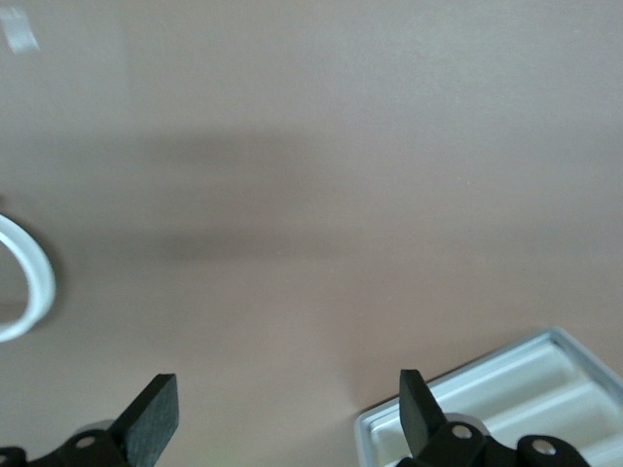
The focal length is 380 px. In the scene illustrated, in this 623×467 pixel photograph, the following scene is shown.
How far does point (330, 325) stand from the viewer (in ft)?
1.52

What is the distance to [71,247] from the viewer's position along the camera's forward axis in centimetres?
41.8

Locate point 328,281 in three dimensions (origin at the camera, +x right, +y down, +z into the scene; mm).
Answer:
(16, 51, 441)

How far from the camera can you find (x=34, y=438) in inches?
20.70

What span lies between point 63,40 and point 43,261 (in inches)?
9.15

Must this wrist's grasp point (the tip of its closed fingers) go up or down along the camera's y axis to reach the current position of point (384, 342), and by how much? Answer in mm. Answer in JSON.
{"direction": "down", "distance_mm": 71}

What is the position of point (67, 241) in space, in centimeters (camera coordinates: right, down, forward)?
(-27.4, 0.5, 41.5)

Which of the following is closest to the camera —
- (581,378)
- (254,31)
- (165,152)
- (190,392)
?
(254,31)

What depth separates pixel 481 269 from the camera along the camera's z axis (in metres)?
0.44

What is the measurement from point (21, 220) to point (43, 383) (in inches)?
9.08

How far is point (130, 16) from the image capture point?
1.095ft

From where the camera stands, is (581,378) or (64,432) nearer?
(581,378)

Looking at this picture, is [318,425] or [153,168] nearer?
[153,168]

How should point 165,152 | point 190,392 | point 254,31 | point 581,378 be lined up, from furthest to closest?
point 190,392, point 581,378, point 165,152, point 254,31

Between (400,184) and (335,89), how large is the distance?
11.7cm

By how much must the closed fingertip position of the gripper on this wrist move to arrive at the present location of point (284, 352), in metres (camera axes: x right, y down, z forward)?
(-0.028, 0.084, 0.315)

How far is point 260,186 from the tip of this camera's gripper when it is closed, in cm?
26.3

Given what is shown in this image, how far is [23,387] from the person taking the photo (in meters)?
0.49

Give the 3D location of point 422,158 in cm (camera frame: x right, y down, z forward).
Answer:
(11.2, -8.2, 38.8)

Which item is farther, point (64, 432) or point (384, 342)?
point (64, 432)

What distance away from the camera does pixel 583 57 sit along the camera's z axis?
35.5 cm

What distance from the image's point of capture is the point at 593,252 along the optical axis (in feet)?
1.43

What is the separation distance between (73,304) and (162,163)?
212 millimetres

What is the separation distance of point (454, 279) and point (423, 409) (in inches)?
13.83

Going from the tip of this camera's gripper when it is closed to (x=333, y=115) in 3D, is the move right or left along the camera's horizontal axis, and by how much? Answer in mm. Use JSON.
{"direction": "right", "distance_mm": 29}

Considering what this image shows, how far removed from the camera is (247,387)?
50.0 centimetres

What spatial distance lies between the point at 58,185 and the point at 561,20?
0.52 metres
